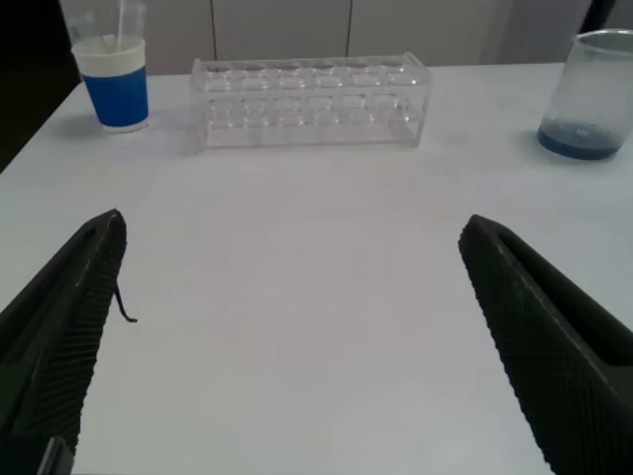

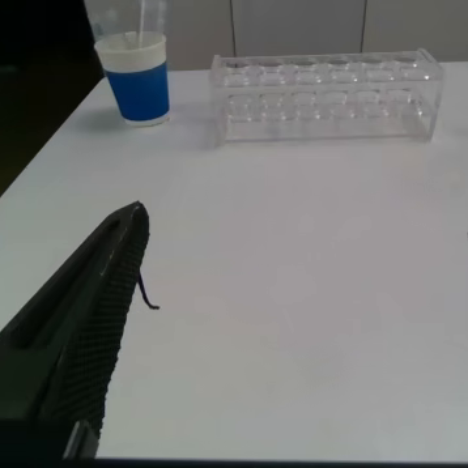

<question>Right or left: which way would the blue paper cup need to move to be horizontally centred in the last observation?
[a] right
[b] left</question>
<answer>a</answer>
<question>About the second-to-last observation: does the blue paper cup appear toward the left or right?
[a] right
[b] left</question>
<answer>b</answer>
